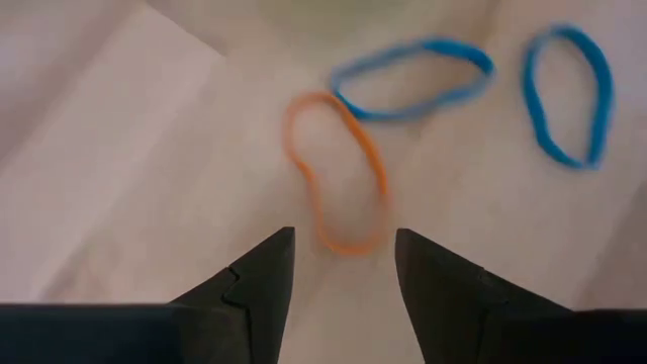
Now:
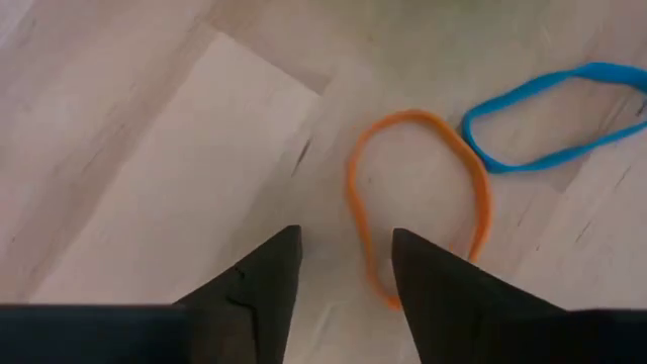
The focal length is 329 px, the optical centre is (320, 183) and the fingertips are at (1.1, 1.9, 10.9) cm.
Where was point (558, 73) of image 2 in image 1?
[408, 48]
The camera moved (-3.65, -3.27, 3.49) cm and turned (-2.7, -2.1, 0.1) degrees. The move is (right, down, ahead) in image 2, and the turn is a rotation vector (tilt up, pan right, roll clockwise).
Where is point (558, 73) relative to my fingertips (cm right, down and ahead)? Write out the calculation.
Match in image 1: (408, 48)
Lens distortion: small
With the camera's turn undone = (408, 48) rotated by (2.7, 2.1, -0.1) degrees = (423, 28)
Shift in x = 423 − 558 = -135 px
Pixels from centre = 423 − 320 = 103 px
Depth = (focal length × move right − pixels from centre × move ahead) / shift = (329 × (-3.65) − 103 × 3.49) / (-135) = (-1200.85 − 359.47) / (-135) = -1560.32 / (-135) = 11.6 cm
Right of the camera ≈ 8.5 cm
Down from the camera ≈ -4.0 cm
Offset = (right, down, depth) − fingertips = (8.5, -4.0, 11.6) − (1.1, 1.9, 10.9) = (7.4, -5.9, 0.7) cm
Between the fingers? no
